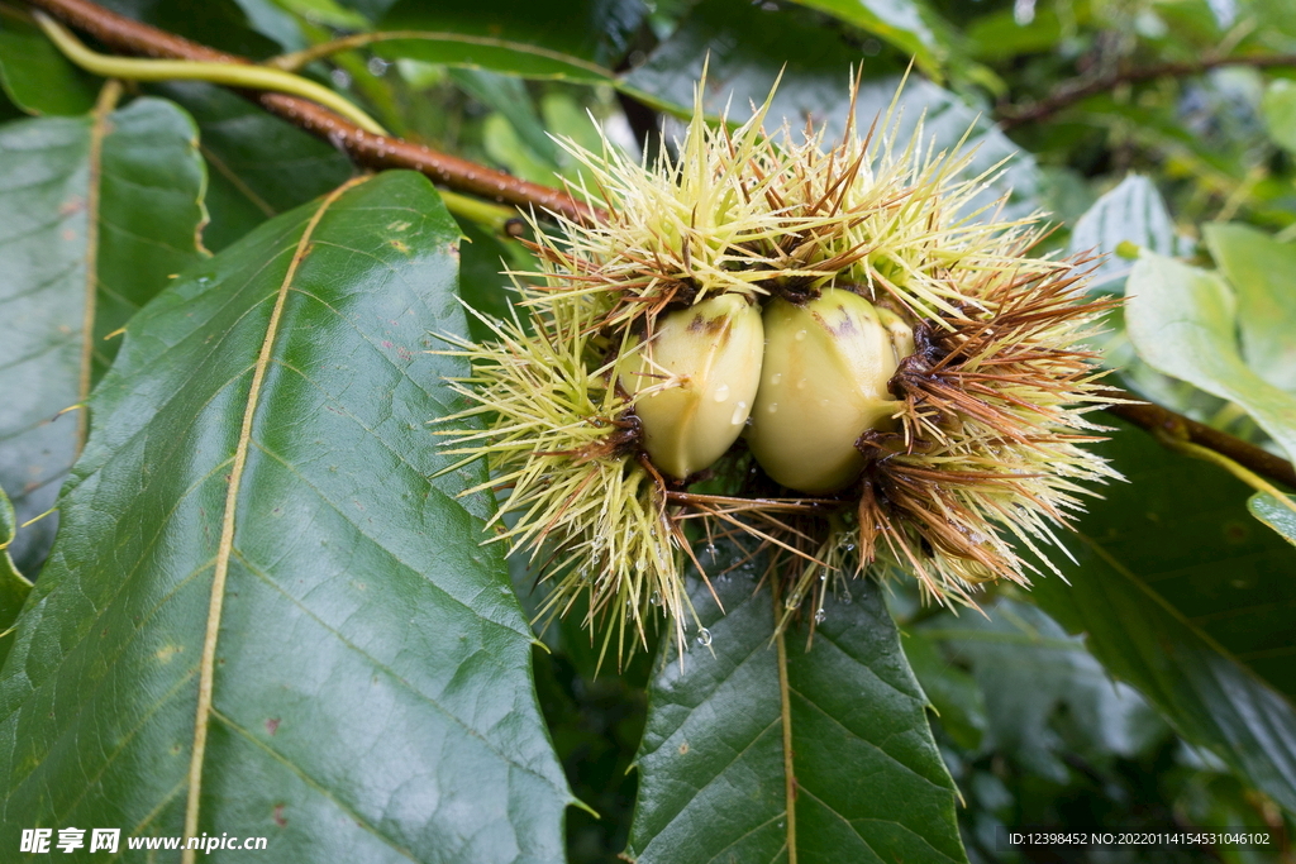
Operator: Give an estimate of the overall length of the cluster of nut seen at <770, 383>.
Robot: 31 millimetres.
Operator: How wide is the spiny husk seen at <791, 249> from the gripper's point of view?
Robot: 70 millimetres.
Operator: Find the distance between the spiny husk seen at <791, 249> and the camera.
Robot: 106 millimetres.
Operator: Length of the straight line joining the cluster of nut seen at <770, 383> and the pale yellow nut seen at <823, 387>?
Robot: 6 millimetres.
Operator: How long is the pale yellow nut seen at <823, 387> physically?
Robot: 22 millimetres.
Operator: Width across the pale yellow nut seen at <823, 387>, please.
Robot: 15 millimetres.
